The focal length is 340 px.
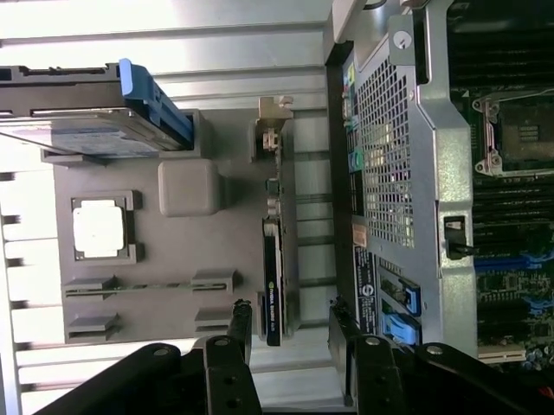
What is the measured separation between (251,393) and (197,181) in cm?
11.5

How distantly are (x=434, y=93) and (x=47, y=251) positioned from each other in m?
0.34

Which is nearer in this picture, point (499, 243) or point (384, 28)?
point (384, 28)

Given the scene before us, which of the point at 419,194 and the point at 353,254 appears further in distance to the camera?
the point at 353,254

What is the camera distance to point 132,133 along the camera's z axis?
0.21 metres

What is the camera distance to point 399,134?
0.19 meters

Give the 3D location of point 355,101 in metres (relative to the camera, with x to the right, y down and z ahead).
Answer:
(0.062, -0.087, 0.268)

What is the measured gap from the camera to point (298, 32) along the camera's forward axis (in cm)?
31.3

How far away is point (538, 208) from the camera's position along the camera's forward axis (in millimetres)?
306

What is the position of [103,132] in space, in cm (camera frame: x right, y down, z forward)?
(-10.2, -4.7, 20.0)

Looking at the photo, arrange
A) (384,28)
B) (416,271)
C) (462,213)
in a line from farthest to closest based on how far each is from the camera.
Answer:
(384,28), (416,271), (462,213)

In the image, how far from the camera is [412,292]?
175 millimetres

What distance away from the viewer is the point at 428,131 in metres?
0.15

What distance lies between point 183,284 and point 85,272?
93 millimetres

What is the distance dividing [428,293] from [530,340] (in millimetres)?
231

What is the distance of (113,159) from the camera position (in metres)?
0.30

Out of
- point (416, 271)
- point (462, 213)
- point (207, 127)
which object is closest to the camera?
point (462, 213)

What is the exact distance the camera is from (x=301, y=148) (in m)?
0.32

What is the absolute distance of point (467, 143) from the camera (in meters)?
0.15

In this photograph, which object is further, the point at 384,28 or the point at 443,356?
the point at 384,28

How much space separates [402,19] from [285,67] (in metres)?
0.17

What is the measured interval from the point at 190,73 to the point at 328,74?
0.412ft

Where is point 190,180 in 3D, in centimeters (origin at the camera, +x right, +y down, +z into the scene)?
(-4.3, -1.6, 17.1)
